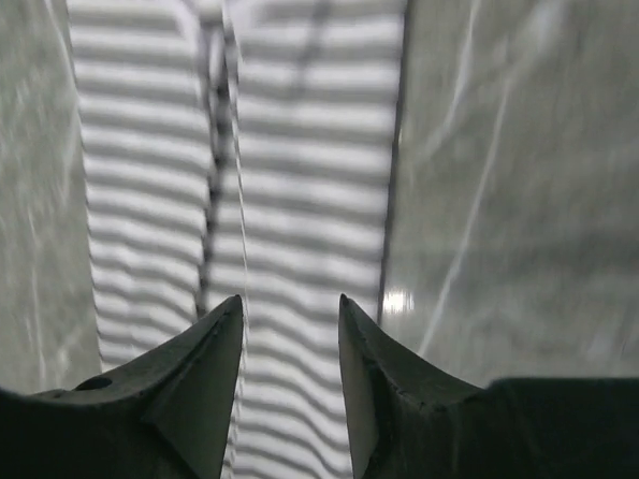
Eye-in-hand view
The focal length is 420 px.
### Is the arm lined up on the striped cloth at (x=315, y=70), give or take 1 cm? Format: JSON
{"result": false}

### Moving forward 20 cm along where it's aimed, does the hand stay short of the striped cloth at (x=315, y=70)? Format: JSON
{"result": false}

